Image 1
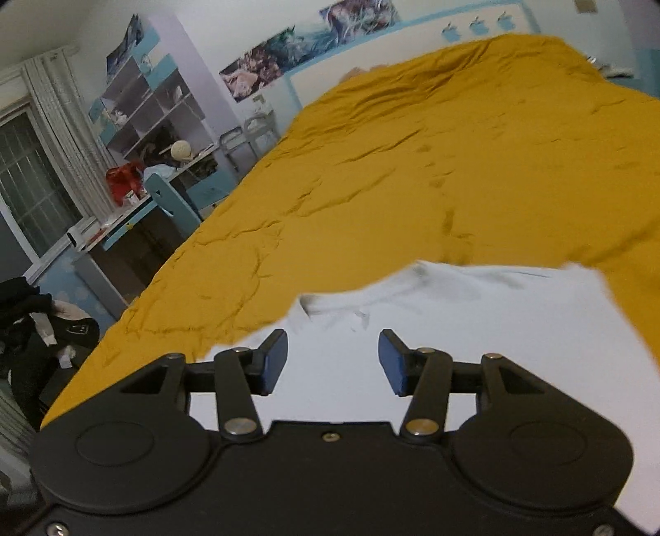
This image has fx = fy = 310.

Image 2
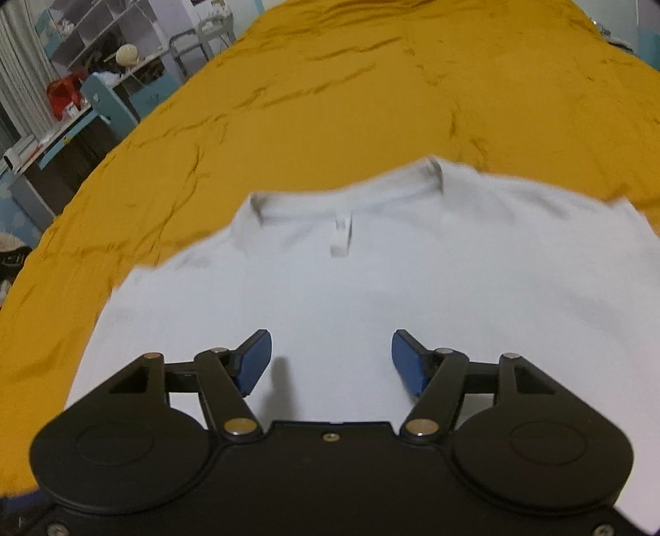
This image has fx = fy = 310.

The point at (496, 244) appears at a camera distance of 17.9 centimeters.
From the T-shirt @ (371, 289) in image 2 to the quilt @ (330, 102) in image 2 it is 31.9 centimeters.
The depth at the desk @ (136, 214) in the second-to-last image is 172.3 centimeters.
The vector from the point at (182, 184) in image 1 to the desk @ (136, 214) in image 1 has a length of 38.4 centimeters.
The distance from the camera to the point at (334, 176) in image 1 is 74.0 centimeters.
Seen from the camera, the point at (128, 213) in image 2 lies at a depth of 34.0 centimeters.
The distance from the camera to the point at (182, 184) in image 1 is 187.2 centimeters.
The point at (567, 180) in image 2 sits 19.9 centimeters from the camera.
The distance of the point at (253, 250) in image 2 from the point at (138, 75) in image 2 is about 187.6 centimeters.
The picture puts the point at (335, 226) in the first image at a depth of 51.9 centimeters.
